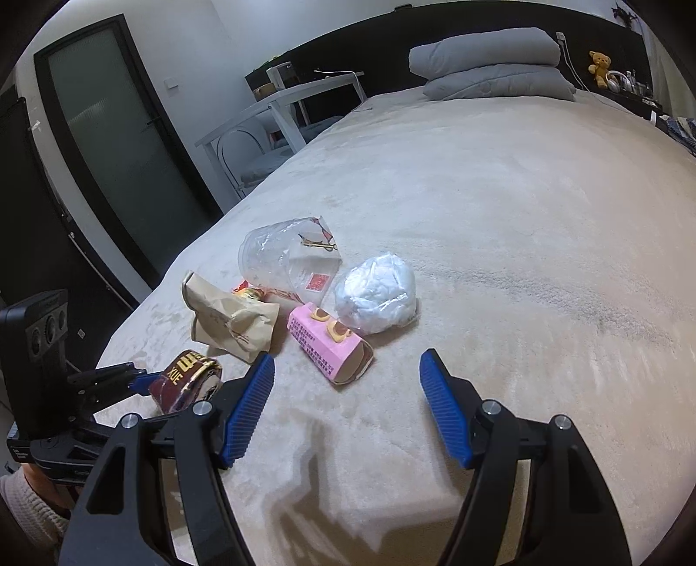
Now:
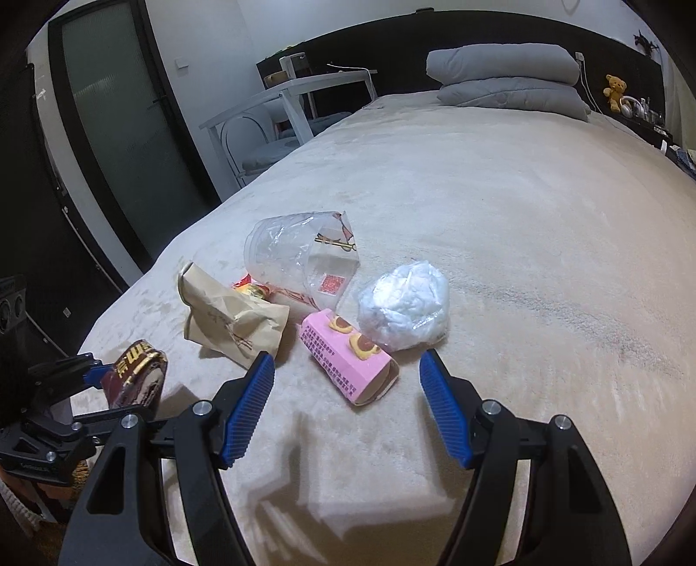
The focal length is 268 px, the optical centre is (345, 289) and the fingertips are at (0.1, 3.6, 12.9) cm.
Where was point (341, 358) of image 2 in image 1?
[321, 343]
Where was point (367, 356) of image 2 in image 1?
[341, 339]
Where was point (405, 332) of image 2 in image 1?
[373, 316]
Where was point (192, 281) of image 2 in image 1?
[194, 288]
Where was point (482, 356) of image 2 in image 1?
[450, 334]
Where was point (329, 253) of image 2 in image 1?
[314, 254]
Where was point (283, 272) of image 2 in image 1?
[271, 274]
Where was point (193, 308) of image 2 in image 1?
[197, 312]
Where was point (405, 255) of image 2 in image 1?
[382, 249]
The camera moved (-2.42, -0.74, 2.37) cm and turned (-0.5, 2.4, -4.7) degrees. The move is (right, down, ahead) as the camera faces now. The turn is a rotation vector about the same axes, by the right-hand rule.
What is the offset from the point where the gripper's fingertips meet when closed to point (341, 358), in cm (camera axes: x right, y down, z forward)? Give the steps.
Match in image 1: (321, 343)
Lens distortion: small
Without the rotation = (321, 343) rotated by (0.5, -2.4, 4.7) degrees = (305, 338)
Disparity in x = 305 - 341 = -36 px
Pixels from centre = 305 - 345 = -40 px
Depth = (focal length * move right - pixels from centre * move ahead) / disparity = (268 * (-2.42) - (-40) * 2.37) / (-36) = (-648.56 - (-94.8)) / (-36) = -553.76 / (-36) = 15.4 cm
Right of the camera = (x - centre x) * depth / focal length = (341 - 345) * 15.4 / 268 = -0.2 cm
Down from the camera = (y - centre y) * depth / focal length = (358 - 289) * 15.4 / 268 = 4.0 cm
Offset = (right, down, depth) - fingertips = (-0.2, 4.0, 15.4) - (0.1, 3.6, 12.9) = (-0.3, 0.4, 2.5) cm
Would the fingertips close on that exact spot? no
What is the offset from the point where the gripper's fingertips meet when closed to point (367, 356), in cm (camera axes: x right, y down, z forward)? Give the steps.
Match in image 1: (341, 339)
Lens distortion: small
Without the rotation = (341, 339) rotated by (0.5, -2.4, 4.7) degrees = (326, 336)
Disparity in x = 326 - 367 = -41 px
Pixels from centre = 326 - 345 = -19 px
Depth = (focal length * move right - pixels from centre * move ahead) / disparity = (268 * (-2.42) - (-19) * 2.37) / (-41) = (-648.56 - (-45.03)) / (-41) = -603.53 / (-41) = 14.7 cm
Right of the camera = (x - centre x) * depth / focal length = (367 - 345) * 14.7 / 268 = 1.2 cm
Down from the camera = (y - centre y) * depth / focal length = (356 - 289) * 14.7 / 268 = 3.7 cm
Offset = (right, down, depth) - fingertips = (1.2, 3.7, 14.7) - (0.1, 3.6, 12.9) = (1.1, 0.1, 1.8) cm
Would the fingertips close on that exact spot? no
